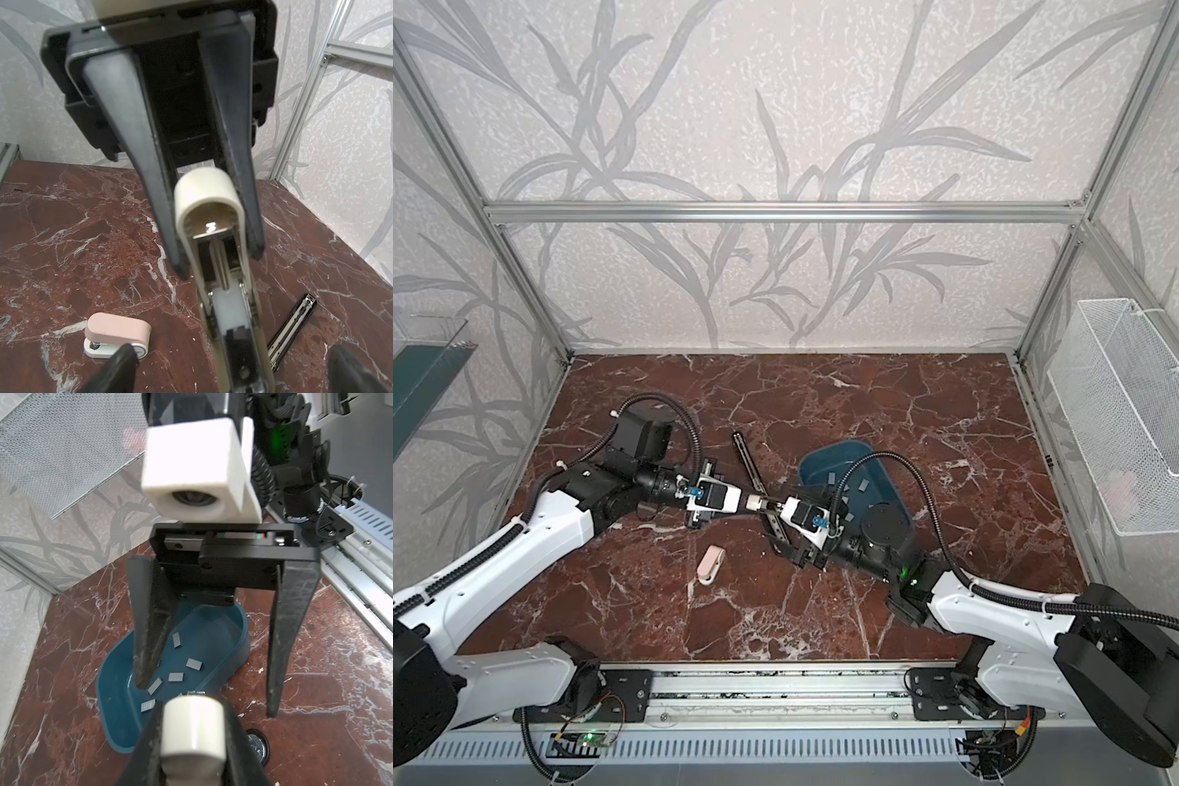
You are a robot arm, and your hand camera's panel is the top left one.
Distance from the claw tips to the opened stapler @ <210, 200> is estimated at 59mm.
